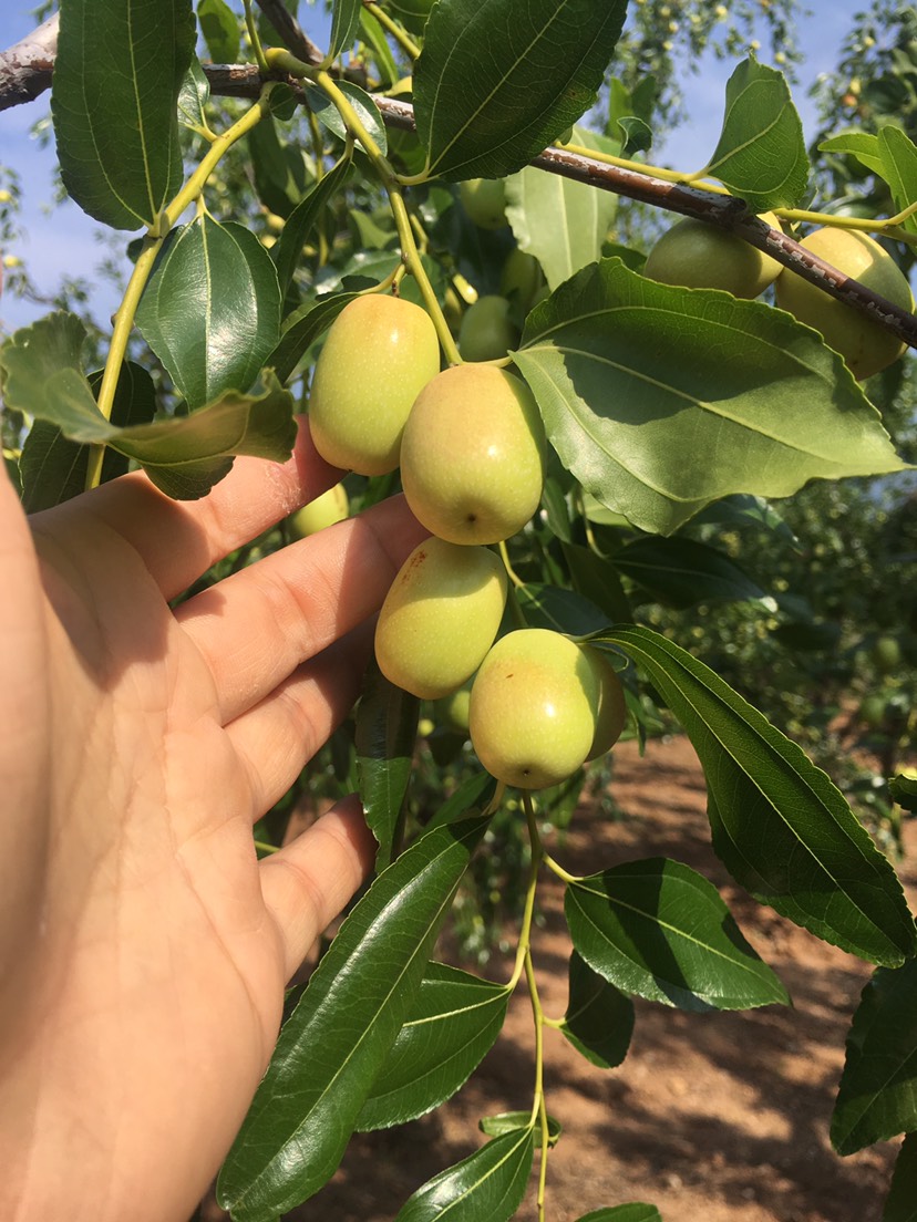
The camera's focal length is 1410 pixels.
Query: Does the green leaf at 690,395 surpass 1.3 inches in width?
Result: yes
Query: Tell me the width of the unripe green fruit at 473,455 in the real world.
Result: 1.0 inches, roughly.
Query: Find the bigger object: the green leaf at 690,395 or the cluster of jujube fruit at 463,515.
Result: It'd be the cluster of jujube fruit.
